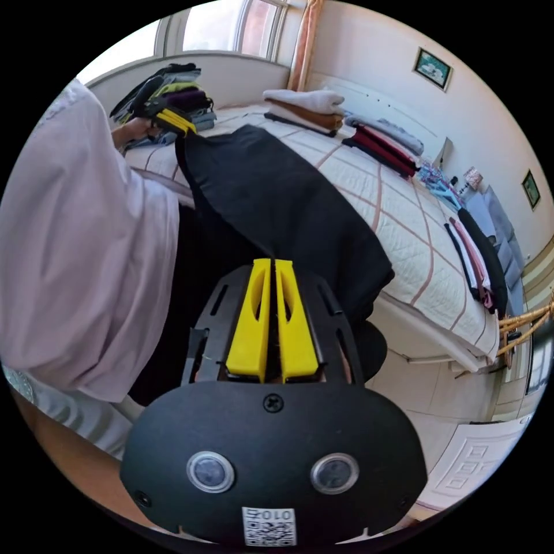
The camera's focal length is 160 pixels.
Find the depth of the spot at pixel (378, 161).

47.5 cm

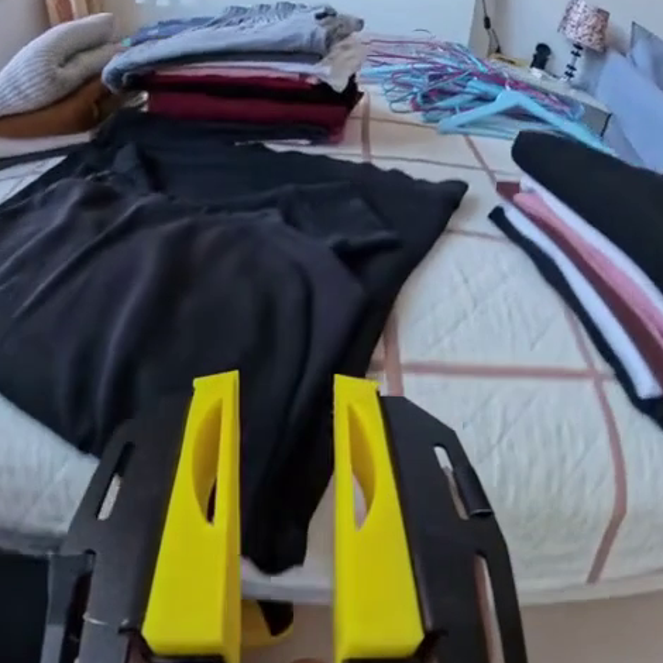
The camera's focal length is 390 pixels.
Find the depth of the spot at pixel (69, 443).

22.7 cm

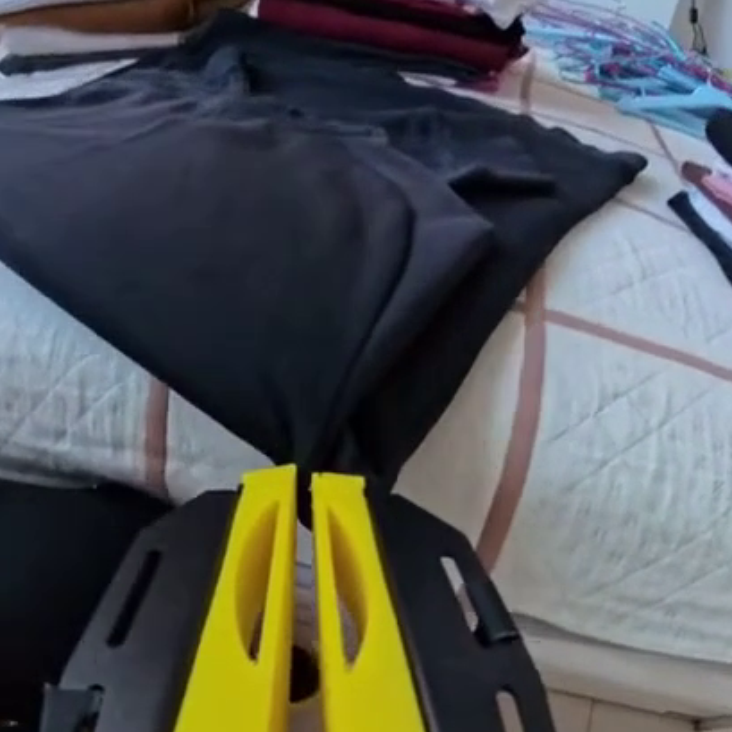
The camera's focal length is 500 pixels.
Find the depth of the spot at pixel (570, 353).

26.2 cm

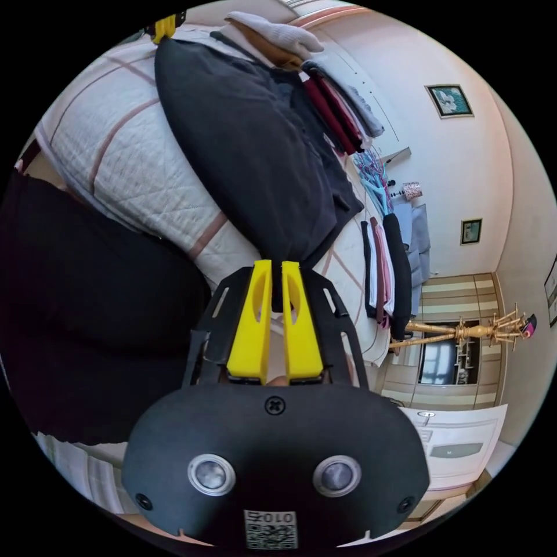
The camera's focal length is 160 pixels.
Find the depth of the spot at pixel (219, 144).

12.9 cm

